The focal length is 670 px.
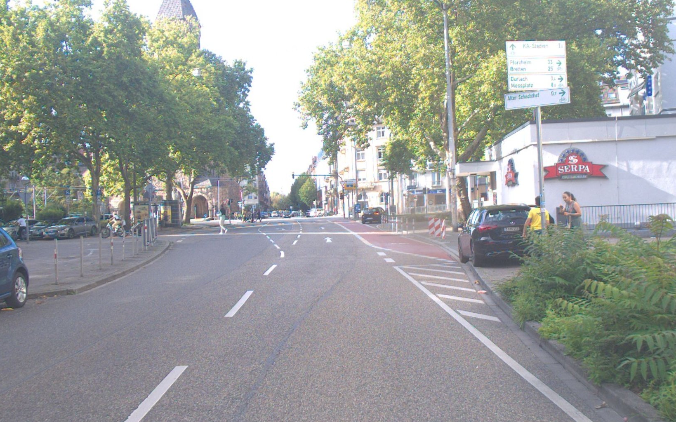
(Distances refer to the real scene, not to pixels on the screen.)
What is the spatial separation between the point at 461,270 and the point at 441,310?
19.7ft

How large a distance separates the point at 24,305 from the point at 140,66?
39662 millimetres

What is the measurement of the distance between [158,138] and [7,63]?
49.2 ft

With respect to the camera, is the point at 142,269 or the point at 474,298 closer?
the point at 474,298

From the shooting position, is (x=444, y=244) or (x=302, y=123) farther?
(x=302, y=123)

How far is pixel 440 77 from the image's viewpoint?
38.5 metres

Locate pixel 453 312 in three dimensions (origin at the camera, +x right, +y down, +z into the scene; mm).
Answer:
(1691, 1413, 9696)

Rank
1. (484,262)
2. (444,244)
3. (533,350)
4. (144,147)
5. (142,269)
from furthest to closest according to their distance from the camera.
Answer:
(144,147)
(444,244)
(142,269)
(484,262)
(533,350)

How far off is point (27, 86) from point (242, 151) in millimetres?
31193

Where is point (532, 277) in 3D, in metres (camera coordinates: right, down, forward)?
(2.74, 0.89, 9.37)

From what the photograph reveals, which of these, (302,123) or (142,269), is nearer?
(142,269)

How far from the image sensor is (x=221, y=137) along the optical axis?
232ft

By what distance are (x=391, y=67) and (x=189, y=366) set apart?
95.1 feet

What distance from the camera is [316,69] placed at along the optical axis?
135 feet

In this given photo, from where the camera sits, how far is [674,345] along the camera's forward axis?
497cm

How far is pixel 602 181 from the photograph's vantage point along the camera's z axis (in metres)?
26.3

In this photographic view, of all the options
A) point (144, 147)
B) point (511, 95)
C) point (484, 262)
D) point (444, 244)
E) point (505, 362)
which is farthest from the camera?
point (144, 147)

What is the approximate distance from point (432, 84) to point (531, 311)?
25634 mm

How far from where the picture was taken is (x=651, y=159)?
26700mm

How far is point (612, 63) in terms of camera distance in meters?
38.4

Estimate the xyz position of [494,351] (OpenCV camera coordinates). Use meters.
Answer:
(1.66, 1.42, 7.07)

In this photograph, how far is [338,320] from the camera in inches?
360

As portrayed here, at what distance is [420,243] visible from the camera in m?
27.7
